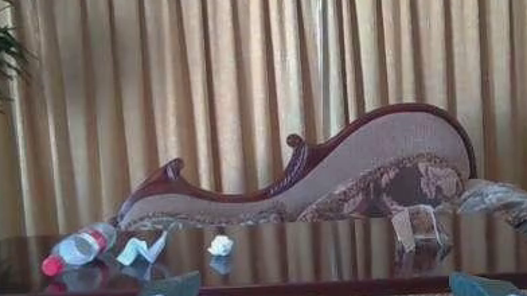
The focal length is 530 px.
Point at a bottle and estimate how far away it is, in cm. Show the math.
Position in the image: (84, 245)
Opposite edges: (71, 234), (85, 263)
Size in pixels = √((85 - 71)² + (263 - 234)²) = 32 px
Actual size ≈ 6.1 cm
Distance from the camera = focal length × actual size / size in pixels = 530 × 6.1 / 32 = 101.0 cm
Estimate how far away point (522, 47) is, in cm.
289.6
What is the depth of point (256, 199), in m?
2.426
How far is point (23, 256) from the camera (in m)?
1.095
